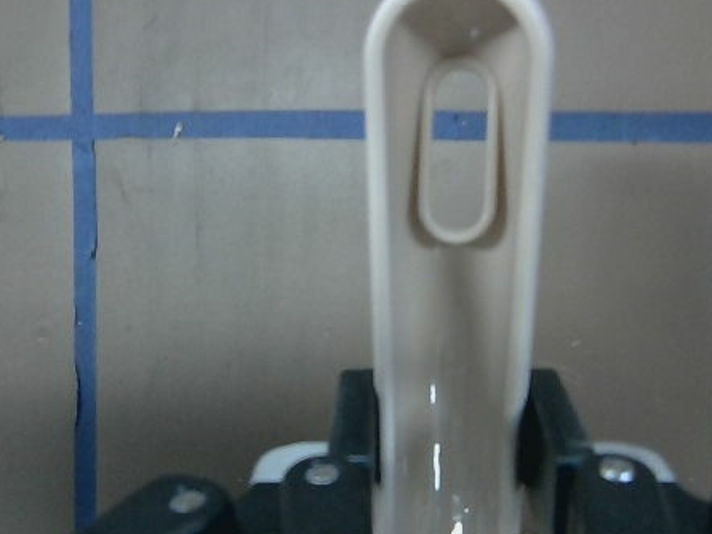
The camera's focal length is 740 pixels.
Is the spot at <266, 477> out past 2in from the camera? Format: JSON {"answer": true}
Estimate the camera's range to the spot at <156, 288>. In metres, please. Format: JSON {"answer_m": 0.285}
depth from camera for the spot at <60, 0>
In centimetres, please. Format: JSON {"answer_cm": 29.4}
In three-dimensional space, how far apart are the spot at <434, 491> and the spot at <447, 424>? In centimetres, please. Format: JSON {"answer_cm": 1.6}
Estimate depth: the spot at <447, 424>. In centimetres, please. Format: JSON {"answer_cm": 15.2}
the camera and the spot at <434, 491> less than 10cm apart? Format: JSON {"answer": false}
